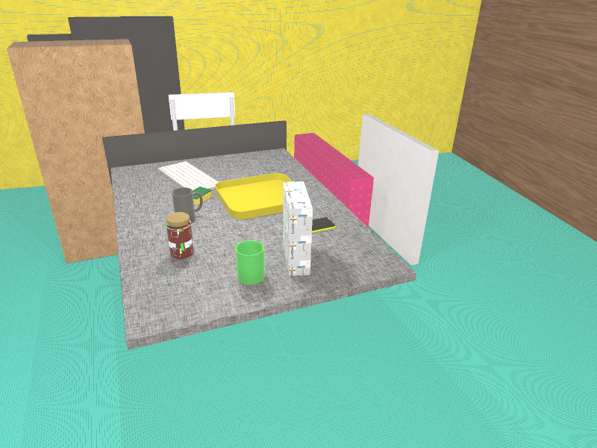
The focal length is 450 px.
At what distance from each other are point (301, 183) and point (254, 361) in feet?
3.54

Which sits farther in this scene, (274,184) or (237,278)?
(274,184)

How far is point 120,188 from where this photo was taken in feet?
5.66

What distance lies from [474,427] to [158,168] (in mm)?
1648

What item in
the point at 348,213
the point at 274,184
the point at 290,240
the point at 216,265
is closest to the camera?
the point at 290,240

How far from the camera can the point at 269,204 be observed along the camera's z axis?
5.343 feet

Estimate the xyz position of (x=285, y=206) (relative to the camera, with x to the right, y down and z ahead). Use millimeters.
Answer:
(-37, -49, 1263)

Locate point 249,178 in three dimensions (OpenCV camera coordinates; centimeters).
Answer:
(-19.4, -17.9, 177.3)

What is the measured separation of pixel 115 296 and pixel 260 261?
154.4 centimetres

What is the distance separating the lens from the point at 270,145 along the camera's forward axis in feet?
6.98

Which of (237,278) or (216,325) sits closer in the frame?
(216,325)

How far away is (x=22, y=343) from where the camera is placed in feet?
6.91

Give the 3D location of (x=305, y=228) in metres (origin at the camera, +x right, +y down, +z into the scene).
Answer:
(0.019, 0.011, 1.179)

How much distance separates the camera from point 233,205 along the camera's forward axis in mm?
1612

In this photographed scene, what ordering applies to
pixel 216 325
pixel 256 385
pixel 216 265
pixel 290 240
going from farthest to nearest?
pixel 256 385 > pixel 216 265 > pixel 290 240 > pixel 216 325

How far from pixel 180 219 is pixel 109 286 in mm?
1478

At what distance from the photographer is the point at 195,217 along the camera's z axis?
1.51 metres

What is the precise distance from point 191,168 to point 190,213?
448mm

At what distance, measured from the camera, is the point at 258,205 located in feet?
5.30

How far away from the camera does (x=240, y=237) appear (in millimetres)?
1428

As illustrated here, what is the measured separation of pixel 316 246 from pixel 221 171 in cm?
69.5

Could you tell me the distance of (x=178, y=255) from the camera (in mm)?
1297

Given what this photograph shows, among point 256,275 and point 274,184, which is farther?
point 274,184
